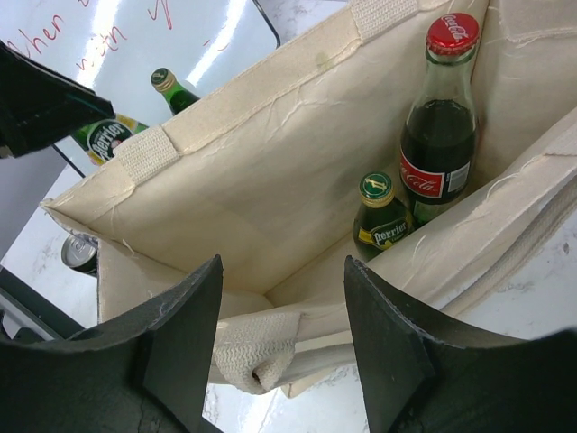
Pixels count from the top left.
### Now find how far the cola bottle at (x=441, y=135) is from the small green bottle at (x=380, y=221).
9.1 cm

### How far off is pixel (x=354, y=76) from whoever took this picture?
24.4 cm

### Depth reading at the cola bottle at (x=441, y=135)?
26.1 cm

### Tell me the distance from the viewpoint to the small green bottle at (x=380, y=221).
31.7 cm

